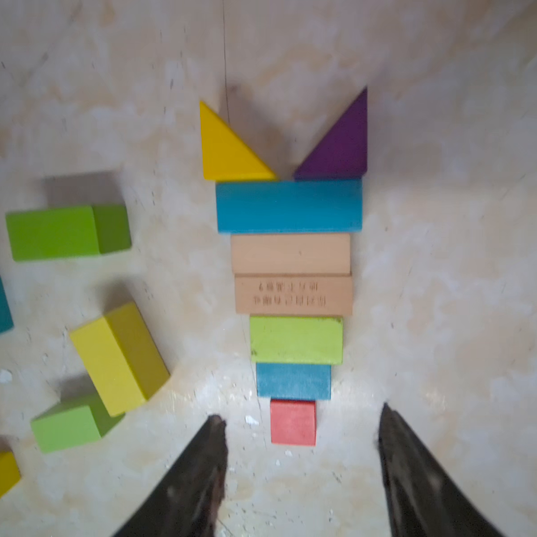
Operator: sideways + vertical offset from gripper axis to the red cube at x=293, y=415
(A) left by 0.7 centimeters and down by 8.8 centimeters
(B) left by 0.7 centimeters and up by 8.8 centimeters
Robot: (A)
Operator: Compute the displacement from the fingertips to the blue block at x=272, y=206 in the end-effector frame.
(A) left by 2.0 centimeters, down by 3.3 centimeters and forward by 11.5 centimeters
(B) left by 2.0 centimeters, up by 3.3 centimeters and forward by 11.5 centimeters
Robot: (B)
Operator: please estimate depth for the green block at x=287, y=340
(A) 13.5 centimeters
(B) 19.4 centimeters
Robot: (B)
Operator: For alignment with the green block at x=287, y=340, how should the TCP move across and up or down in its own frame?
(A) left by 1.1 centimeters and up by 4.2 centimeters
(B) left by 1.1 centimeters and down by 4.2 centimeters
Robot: (B)
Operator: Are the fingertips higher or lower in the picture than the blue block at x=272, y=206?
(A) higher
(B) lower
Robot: (B)
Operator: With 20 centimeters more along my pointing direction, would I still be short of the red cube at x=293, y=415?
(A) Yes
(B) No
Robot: (B)
